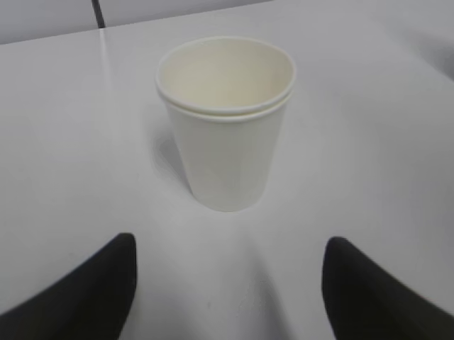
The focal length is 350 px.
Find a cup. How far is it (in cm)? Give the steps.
Pixel: (224, 86)
Opposite edges: (193, 193), (237, 36)
Apparent size = sqrt((237 - 193)**2 + (193 - 36)**2) = 163 px
True size ~ 9.8 cm
Distance = focal length * true size / apparent size = 350 * 9.8 / 163 = 21.0 cm
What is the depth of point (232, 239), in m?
0.201
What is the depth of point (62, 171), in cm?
24.3
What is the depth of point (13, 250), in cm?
19.8
